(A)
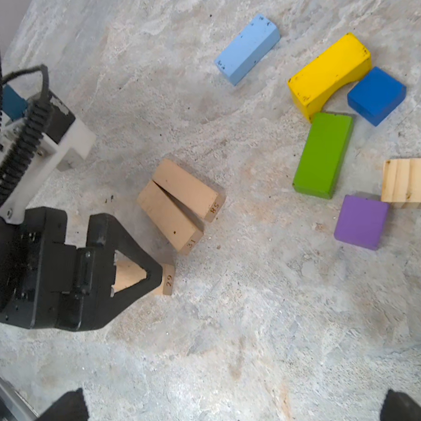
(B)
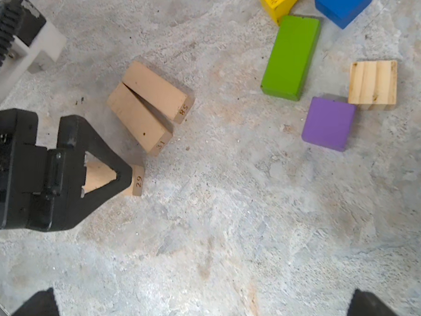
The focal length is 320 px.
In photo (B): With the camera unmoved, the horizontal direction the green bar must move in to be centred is left.
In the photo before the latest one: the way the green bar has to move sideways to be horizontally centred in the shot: left.
